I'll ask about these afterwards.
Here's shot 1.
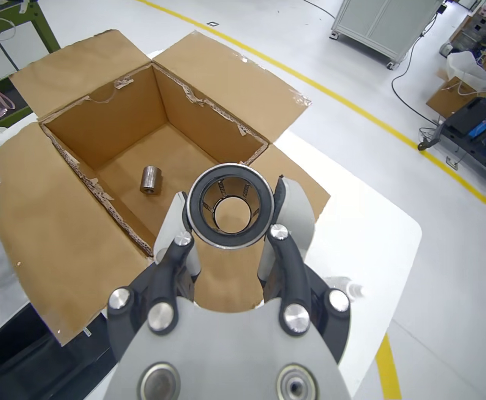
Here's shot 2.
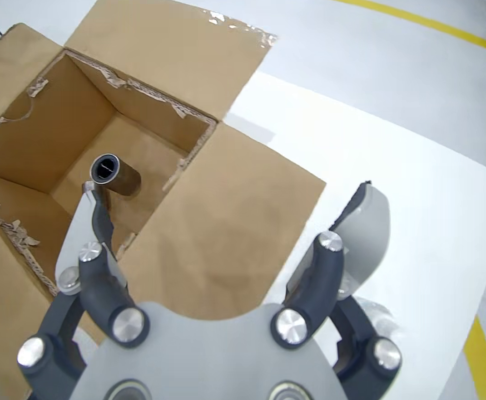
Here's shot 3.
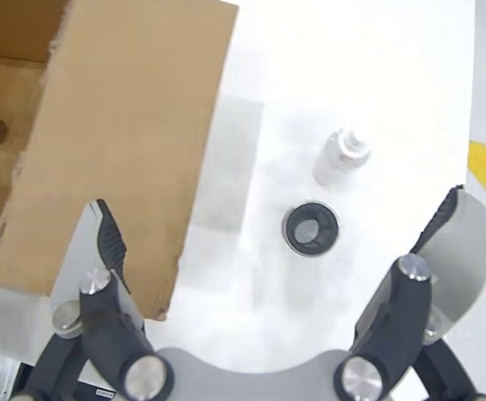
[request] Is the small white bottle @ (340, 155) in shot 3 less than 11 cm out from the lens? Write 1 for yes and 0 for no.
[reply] 0
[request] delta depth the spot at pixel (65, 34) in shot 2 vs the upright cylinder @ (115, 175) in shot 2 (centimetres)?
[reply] about 104.2 cm
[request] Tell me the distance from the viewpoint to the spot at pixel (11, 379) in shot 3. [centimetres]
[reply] about 60.8 cm
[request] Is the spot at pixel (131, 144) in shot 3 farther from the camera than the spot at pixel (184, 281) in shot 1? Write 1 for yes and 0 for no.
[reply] 1
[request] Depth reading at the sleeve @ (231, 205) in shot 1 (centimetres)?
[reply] about 23.3 cm
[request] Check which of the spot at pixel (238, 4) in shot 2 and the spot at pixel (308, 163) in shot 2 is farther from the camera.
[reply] the spot at pixel (238, 4) in shot 2
